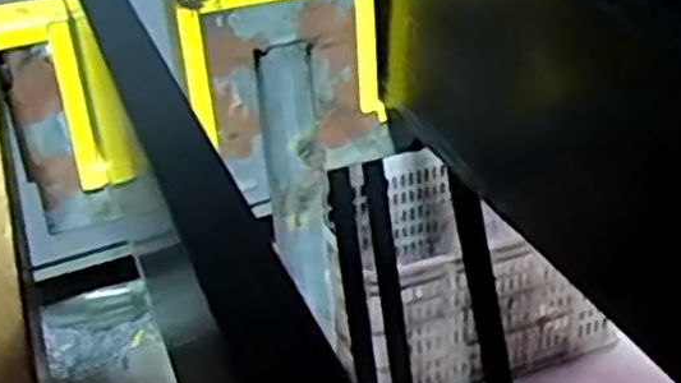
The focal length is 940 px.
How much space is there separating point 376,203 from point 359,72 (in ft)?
2.135

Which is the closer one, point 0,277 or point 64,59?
point 0,277

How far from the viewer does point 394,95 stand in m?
0.622

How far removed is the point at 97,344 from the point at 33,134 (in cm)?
130.0

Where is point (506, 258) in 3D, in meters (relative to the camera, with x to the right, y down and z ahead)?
(0.257, 0.104, 1.448)

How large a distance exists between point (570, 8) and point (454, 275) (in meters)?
0.889

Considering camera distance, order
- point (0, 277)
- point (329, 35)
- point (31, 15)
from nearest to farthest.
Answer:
point (0, 277) < point (31, 15) < point (329, 35)

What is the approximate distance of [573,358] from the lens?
1.633 m

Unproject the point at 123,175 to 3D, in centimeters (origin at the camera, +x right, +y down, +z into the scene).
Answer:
(-13.6, -1.0, 59.1)

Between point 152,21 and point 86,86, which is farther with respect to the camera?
point 152,21

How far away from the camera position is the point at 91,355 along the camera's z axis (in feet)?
5.839

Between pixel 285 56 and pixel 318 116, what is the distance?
51 millimetres

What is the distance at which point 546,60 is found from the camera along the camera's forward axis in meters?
0.605

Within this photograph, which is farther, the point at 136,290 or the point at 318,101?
the point at 136,290

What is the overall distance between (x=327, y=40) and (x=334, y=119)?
5.9 centimetres

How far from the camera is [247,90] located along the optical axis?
23.20 inches

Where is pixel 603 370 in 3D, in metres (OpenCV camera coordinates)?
(0.456, 0.311, 1.618)

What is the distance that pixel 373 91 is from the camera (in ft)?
2.043

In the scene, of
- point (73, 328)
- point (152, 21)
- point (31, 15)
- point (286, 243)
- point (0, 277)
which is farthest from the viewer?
point (73, 328)

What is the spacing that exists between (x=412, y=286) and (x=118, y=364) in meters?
0.617

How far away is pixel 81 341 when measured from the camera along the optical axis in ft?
5.864

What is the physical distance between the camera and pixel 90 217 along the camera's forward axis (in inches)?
23.45

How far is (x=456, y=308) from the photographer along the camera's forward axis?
4.946 ft
